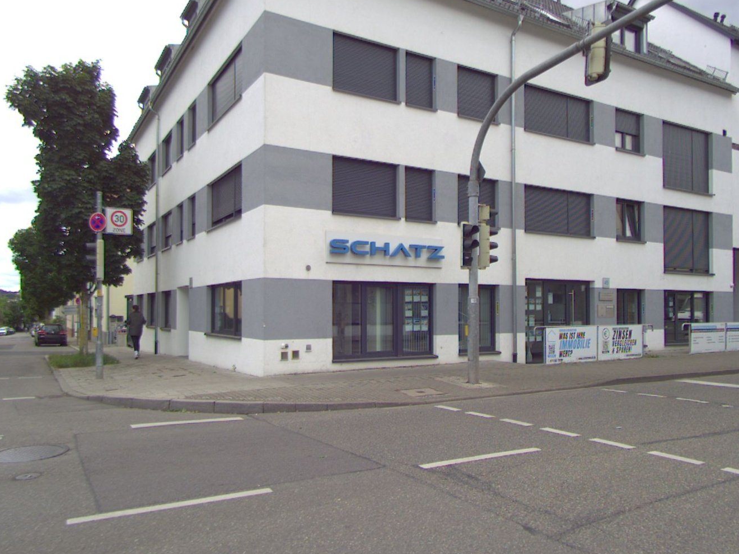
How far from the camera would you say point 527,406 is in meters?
8.32

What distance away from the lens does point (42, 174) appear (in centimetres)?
1653

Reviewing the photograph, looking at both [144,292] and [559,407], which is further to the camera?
[144,292]

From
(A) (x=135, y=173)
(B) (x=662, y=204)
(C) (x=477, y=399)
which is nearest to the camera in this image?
(C) (x=477, y=399)

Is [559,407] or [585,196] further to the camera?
[585,196]

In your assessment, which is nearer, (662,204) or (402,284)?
(402,284)

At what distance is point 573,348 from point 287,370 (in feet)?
25.5

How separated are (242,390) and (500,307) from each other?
8614 mm

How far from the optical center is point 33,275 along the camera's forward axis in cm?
4643

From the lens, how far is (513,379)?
11067 mm

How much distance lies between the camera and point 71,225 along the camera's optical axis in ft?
54.5

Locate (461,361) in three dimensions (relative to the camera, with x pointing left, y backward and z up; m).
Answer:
(-2.21, -13.48, -1.97)

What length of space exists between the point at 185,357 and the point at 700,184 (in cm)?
1878

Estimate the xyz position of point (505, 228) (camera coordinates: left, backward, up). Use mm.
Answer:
(-3713, -15429, 1282)

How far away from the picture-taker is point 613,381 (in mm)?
11174

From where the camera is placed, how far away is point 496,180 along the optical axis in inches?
604

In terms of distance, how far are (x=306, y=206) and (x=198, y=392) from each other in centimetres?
500

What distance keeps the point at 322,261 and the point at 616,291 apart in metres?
12.5

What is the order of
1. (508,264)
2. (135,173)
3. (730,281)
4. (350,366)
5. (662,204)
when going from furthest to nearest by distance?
(730,281) → (662,204) → (135,173) → (508,264) → (350,366)

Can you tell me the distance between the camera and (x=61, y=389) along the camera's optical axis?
10.2 metres

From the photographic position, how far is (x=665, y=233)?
64.0 ft

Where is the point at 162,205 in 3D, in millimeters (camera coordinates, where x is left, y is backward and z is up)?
(7612, -19897, 2527)

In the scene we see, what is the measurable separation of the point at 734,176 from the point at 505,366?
15413 millimetres
